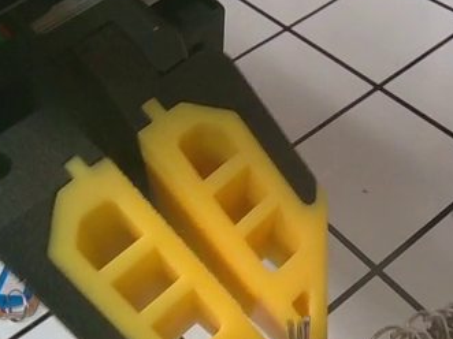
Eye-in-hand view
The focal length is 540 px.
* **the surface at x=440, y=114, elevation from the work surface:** 0.00 m
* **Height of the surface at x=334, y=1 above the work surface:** 0.00 m
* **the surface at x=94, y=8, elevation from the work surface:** 0.19 m
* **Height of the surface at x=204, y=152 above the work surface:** 0.17 m
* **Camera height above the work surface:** 0.25 m
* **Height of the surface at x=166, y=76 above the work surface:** 0.18 m
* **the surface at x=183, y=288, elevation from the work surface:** 0.16 m
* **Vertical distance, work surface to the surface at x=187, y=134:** 0.18 m
